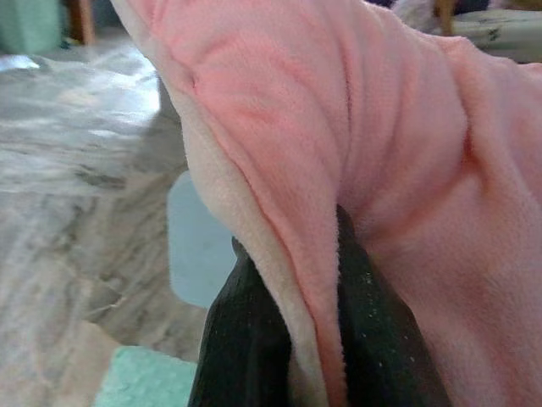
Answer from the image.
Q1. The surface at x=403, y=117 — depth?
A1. 9.8 cm.

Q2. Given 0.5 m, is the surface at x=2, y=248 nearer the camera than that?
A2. No.

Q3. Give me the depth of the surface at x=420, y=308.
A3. 7.9 cm.

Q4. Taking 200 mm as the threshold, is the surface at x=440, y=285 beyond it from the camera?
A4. No.

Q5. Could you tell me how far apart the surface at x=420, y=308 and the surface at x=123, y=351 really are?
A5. 54.2 cm.

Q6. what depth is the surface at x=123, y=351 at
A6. 51.3 cm.

